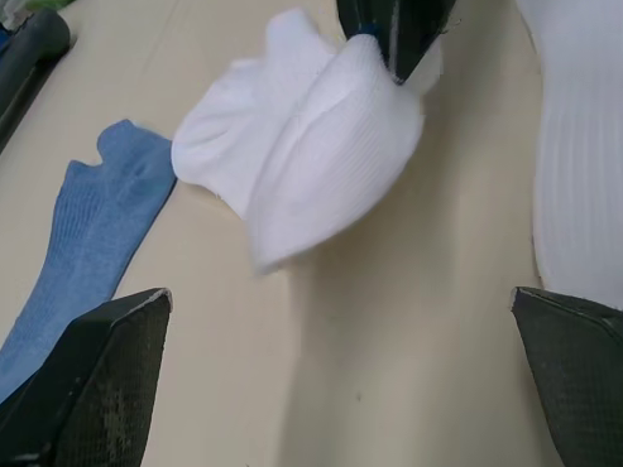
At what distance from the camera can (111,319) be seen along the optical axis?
0.074m

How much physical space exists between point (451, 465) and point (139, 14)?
429mm

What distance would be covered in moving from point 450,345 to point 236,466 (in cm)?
7.8

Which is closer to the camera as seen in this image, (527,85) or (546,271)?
(546,271)

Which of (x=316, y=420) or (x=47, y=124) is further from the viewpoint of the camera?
(x=47, y=124)

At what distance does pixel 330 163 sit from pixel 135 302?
46mm

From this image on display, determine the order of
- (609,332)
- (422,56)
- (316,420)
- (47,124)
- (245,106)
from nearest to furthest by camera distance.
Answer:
(609,332)
(422,56)
(316,420)
(245,106)
(47,124)

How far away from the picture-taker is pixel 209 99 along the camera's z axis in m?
0.257

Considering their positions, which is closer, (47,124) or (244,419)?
(244,419)

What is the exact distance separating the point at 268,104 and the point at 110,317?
158 mm

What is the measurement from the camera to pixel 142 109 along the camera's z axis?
32.1cm

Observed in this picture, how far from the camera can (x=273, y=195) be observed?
107 mm

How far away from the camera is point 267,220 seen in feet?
0.349

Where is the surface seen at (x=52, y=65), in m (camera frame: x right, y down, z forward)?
(-0.256, -0.167, 0.491)

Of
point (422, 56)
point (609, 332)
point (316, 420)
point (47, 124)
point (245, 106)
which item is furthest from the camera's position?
point (47, 124)

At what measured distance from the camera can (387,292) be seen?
15.7 centimetres

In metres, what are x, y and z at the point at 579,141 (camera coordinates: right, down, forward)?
(0.076, -0.026, 0.144)

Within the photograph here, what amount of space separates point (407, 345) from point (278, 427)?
0.049 meters

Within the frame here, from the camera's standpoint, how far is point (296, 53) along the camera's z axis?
0.689ft

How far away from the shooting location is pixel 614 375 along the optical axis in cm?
6.8

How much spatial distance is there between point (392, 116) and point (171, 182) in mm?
173

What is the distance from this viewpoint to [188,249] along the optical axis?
22.6 centimetres

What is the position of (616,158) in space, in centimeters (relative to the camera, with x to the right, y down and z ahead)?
(8.1, -2.0, 13.6)
